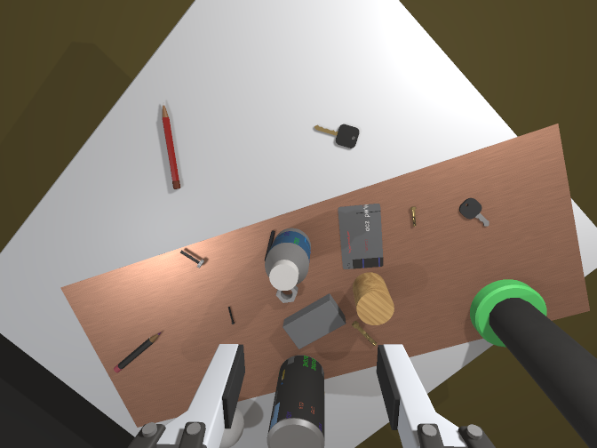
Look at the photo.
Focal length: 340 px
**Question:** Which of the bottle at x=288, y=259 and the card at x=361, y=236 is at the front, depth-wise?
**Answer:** bottle

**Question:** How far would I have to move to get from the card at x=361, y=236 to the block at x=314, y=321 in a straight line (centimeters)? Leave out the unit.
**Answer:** 13.0

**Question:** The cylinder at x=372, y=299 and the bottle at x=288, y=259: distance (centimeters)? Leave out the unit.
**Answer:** 11.8

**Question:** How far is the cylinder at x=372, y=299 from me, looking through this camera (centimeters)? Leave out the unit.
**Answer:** 40.8

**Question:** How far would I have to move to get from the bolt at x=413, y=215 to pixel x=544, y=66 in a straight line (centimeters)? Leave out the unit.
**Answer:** 121.3

